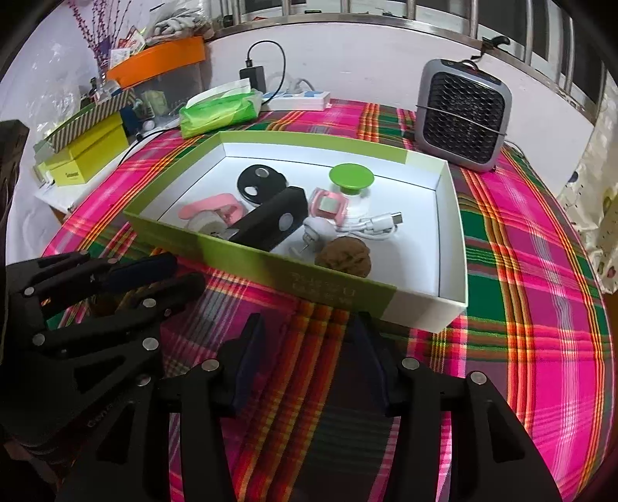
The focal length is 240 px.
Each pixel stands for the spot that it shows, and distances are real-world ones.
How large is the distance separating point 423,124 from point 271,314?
270mm

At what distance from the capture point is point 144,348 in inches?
2.86

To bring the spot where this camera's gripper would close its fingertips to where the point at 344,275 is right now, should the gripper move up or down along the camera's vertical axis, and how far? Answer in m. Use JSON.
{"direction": "up", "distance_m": 0.029}

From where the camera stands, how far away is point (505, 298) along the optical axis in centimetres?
12.7

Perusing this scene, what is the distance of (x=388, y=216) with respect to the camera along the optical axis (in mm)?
152

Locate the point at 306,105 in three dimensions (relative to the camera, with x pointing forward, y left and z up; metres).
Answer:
(0.365, 0.001, 0.276)

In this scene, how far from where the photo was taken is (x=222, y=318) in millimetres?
131

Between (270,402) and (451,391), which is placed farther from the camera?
(270,402)

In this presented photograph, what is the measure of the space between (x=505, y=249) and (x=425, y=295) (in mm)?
138

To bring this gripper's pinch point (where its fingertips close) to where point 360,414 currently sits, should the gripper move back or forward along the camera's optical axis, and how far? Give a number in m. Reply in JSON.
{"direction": "back", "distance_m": 0.033}

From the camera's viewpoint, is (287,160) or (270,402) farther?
(287,160)

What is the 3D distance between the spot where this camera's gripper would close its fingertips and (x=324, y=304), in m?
0.015

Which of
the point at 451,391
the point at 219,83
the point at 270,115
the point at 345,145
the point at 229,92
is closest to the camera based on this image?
the point at 451,391

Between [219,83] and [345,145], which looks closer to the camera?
[345,145]

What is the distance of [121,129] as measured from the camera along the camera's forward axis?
343 mm

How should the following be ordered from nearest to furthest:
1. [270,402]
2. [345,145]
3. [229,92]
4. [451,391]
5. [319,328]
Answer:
[451,391] < [270,402] < [319,328] < [345,145] < [229,92]

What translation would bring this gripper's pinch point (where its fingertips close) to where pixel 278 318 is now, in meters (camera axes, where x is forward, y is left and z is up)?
(0.002, 0.017, 0.003)

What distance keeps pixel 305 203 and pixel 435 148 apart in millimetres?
201

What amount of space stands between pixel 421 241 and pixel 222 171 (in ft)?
0.676

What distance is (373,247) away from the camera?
158mm

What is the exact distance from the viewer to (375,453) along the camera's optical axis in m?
0.082

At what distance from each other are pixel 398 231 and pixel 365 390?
114 mm

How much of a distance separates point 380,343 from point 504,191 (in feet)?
0.906

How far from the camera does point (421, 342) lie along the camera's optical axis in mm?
117

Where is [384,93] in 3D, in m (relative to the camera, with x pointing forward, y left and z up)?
(0.411, -0.171, 0.365)

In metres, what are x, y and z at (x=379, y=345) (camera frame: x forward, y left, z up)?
(0.088, -0.029, -0.035)

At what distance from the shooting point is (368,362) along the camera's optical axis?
89 millimetres
